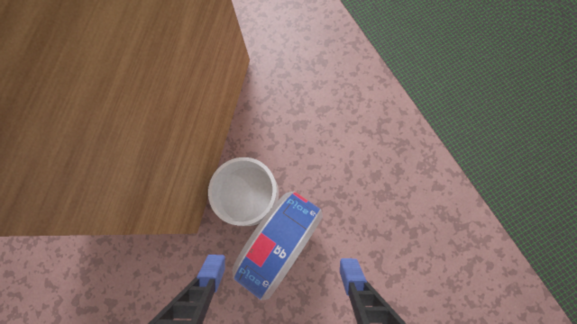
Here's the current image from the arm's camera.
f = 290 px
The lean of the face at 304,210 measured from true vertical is 38°.
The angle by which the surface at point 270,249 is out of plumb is 85°.
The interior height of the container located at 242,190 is 27 millimetres.
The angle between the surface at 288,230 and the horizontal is 18°.
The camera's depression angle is 76°.
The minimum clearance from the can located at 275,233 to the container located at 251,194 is 6 millimetres.
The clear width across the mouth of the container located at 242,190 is 56 millimetres.
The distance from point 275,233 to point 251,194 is 95 millimetres.
